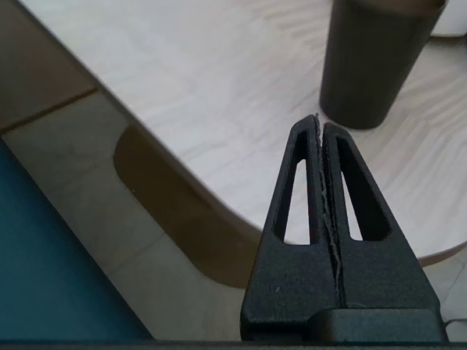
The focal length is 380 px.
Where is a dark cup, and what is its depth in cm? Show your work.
Pixel: (378, 64)
Endpoints: (328, 40), (419, 54)
Size in pixels = √((419 − 328)² + (54 − 40)²) = 92 px
Physical size ≈ 6.8 cm
Depth = focal length × physical size / size in pixels = 380 × 6.8 / 92 = 28.1 cm
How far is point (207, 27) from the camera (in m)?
0.441
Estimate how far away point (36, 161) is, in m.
1.184
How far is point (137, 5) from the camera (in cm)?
46.3
